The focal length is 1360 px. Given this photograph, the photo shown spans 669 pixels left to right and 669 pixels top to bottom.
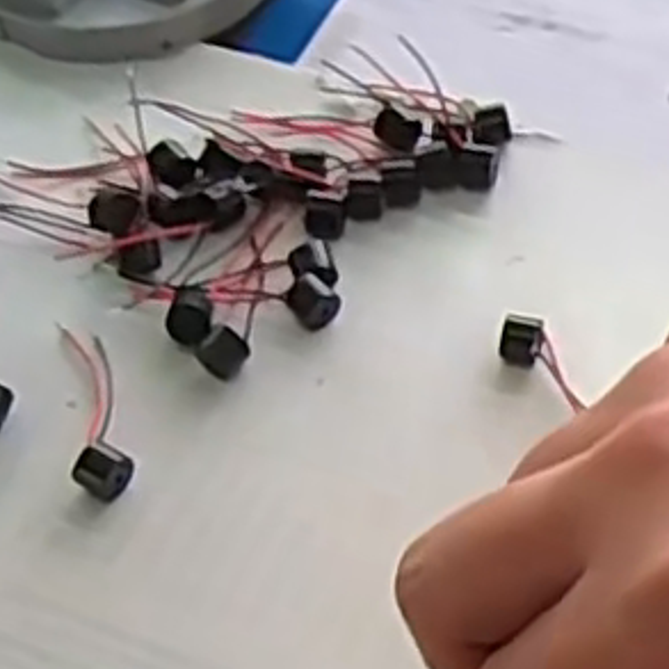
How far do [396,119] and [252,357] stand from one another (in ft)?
0.29

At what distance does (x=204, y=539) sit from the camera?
1.060 ft

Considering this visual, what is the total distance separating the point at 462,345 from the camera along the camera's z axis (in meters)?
0.35

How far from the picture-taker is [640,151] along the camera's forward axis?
39.4cm

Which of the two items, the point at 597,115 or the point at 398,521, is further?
the point at 597,115

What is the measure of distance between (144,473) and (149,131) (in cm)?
10.8

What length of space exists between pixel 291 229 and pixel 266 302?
28 millimetres

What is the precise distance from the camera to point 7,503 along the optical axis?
1.087 feet

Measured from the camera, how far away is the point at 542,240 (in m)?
0.37

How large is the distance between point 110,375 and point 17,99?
0.369 feet

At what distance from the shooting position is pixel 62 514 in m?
0.33

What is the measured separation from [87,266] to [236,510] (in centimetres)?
8.7

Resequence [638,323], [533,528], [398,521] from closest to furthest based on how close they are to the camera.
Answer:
[533,528] < [398,521] < [638,323]

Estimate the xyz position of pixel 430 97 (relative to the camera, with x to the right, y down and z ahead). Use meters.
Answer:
(0.028, -0.068, 0.395)

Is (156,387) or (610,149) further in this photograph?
(610,149)

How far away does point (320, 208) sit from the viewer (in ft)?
1.23

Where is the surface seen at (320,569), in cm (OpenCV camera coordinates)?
(-0.3, 5.5, 31.6)

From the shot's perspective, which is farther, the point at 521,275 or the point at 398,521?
the point at 521,275

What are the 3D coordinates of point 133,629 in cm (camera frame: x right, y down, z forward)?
(-4.6, 6.7, 31.0)

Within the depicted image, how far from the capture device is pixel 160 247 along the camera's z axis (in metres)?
0.37

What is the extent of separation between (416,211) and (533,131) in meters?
0.04

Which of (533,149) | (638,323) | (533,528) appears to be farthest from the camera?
(533,149)

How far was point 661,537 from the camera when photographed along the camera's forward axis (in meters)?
0.18
